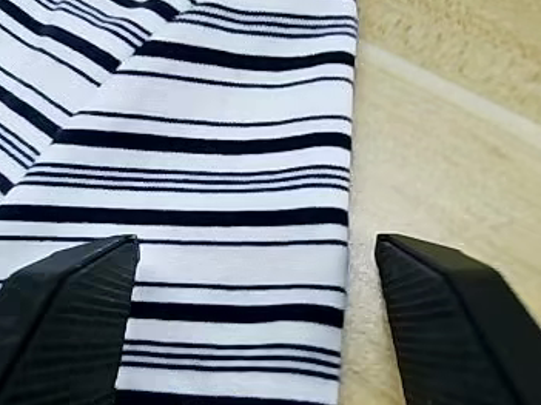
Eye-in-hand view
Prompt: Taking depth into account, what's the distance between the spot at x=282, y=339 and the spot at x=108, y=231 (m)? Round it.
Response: 0.05 meters

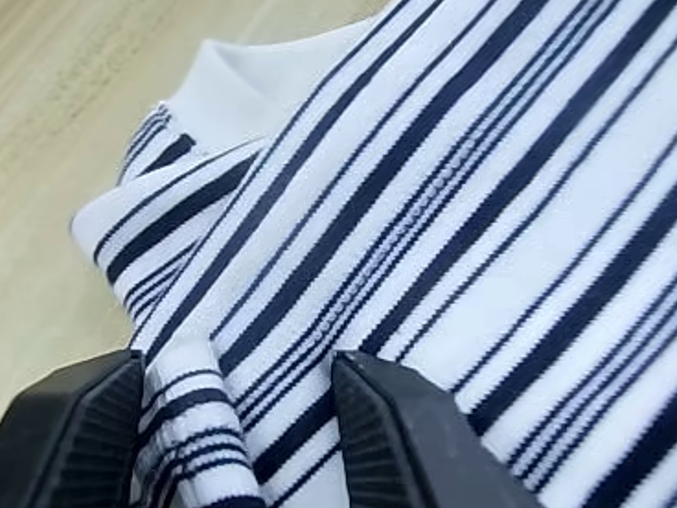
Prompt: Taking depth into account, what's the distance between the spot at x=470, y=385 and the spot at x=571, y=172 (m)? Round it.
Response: 0.04 meters

